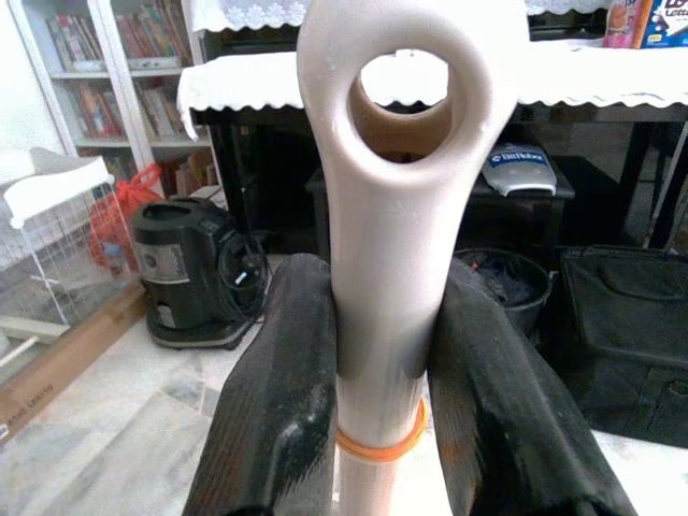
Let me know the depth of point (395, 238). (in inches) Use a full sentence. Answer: The distance from the camera to point (395, 238) is 2.6in.
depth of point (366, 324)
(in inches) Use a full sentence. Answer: In camera coordinates, point (366, 324) has a depth of 3.1in.
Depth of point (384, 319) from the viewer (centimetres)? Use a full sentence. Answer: Measured from the camera, point (384, 319) is 7.7cm away.
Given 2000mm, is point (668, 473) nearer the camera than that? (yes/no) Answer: Yes.
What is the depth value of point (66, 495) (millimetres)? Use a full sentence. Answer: Point (66, 495) appears at a camera distance of 909mm.
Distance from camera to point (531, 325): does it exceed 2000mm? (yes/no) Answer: No.
